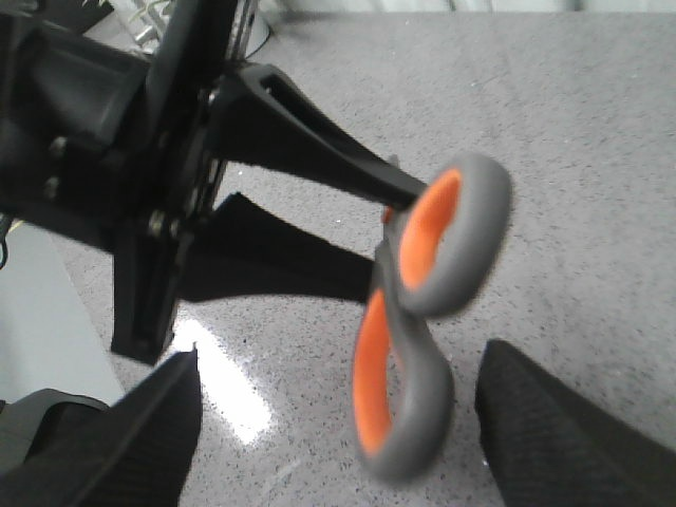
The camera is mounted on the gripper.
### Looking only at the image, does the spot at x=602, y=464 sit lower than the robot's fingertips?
yes

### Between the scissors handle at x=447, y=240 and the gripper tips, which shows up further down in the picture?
the gripper tips

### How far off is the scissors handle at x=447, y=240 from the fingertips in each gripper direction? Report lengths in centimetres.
2.2 cm right, 3.2 cm up and 0.7 cm forward

